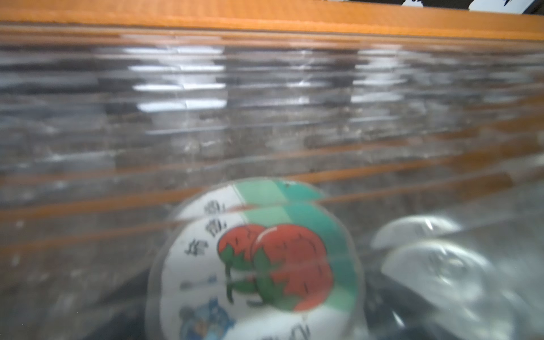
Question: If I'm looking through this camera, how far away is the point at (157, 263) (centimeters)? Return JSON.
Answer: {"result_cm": 13.5}

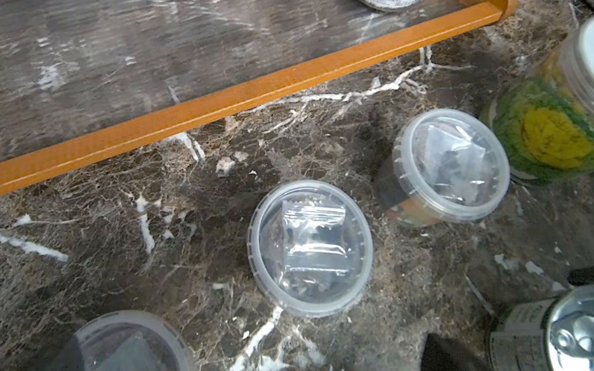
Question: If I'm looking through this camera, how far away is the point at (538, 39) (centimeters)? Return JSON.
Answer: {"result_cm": 38.3}

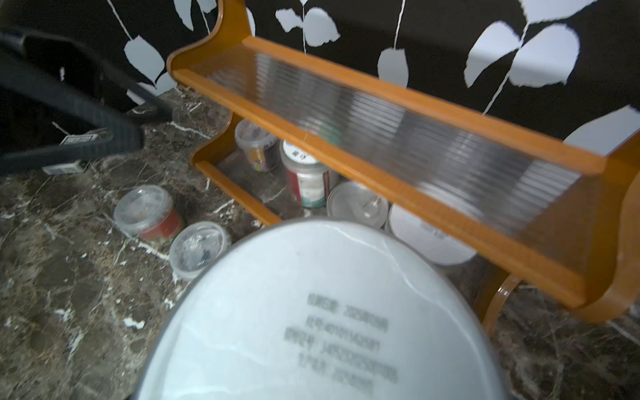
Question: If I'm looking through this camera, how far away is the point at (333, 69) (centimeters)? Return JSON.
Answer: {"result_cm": 30.0}

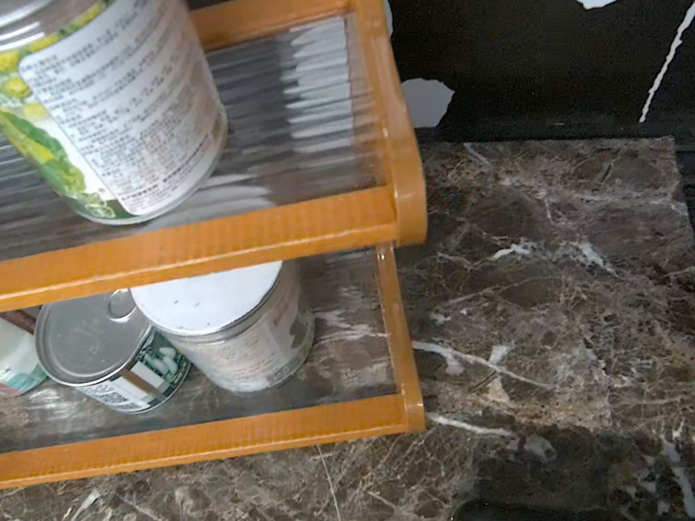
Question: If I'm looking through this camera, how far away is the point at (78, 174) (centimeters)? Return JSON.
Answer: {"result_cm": 16.6}

